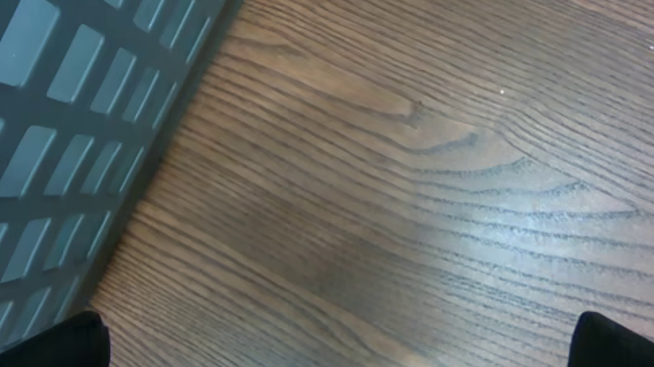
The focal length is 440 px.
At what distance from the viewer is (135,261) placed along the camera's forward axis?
0.264m

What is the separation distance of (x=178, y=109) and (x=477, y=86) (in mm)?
169

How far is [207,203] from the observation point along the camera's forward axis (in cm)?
26.1

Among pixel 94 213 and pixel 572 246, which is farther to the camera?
pixel 572 246

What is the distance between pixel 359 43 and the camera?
0.836 feet

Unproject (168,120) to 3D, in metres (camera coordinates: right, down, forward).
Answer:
(-0.085, -0.034, 0.237)

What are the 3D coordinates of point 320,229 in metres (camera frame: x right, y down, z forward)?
(-0.003, 0.026, 0.251)

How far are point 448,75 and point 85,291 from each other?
0.778 ft

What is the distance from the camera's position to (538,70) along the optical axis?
241 millimetres

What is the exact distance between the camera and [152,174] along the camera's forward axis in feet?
0.868

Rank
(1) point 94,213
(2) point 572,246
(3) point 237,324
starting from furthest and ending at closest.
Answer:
(3) point 237,324 > (2) point 572,246 > (1) point 94,213

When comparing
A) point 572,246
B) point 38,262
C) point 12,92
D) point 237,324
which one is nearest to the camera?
point 12,92

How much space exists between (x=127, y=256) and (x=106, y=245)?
2.8cm

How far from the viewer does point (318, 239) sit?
0.251 meters

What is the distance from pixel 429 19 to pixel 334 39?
5.6 centimetres

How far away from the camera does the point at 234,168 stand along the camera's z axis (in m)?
0.260

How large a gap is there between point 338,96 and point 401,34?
0.051 m

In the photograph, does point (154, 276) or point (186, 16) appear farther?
point (154, 276)

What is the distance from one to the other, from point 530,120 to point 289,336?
0.182m

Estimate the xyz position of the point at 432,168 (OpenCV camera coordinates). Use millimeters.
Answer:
(59, -8, 245)

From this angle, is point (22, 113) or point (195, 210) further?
point (195, 210)

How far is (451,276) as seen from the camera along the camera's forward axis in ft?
0.787

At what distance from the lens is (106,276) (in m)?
0.266
